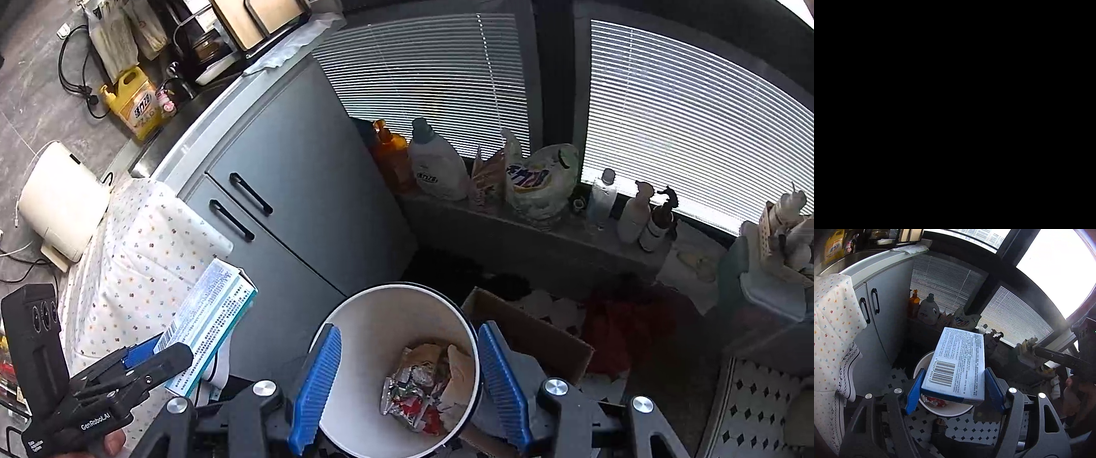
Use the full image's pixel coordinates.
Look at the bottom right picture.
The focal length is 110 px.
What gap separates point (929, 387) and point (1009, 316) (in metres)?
0.824

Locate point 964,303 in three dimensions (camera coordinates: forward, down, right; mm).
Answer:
(765, -282, 69)

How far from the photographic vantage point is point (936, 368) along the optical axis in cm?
11.1

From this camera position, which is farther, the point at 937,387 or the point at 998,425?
the point at 998,425

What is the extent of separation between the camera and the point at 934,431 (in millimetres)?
684

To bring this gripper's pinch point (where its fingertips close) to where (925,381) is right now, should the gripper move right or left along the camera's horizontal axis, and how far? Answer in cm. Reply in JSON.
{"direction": "left", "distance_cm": 2.8}

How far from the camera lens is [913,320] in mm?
807

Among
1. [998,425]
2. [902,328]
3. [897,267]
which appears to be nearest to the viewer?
[897,267]

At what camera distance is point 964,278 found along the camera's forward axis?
0.614 m

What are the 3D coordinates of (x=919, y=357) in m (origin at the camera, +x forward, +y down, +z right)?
(1.052, 0.161, -0.357)

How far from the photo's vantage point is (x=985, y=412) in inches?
37.87

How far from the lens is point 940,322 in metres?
0.811

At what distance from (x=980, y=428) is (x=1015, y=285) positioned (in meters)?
1.308

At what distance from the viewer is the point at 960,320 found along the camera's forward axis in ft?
2.489

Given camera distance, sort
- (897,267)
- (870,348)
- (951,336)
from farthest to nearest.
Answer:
(870,348)
(897,267)
(951,336)

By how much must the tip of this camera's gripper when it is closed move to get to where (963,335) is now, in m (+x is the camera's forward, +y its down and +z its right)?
(0.025, -0.045, 0.012)

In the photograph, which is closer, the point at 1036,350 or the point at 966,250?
the point at 1036,350

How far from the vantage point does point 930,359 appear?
39.6 cm

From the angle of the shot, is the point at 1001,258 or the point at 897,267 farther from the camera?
the point at 1001,258

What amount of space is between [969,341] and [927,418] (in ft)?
3.145

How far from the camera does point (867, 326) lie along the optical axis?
331 mm

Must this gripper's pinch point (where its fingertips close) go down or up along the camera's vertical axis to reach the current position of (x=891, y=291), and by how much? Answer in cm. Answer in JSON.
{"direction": "up", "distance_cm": 26.4}

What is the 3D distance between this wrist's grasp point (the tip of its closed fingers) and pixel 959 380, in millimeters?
27

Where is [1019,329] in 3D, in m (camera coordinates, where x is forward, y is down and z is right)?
(0.813, -0.102, 0.562)

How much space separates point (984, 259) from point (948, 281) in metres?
0.290

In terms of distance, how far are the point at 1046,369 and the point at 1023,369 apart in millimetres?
537

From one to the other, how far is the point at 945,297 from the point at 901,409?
0.789 meters
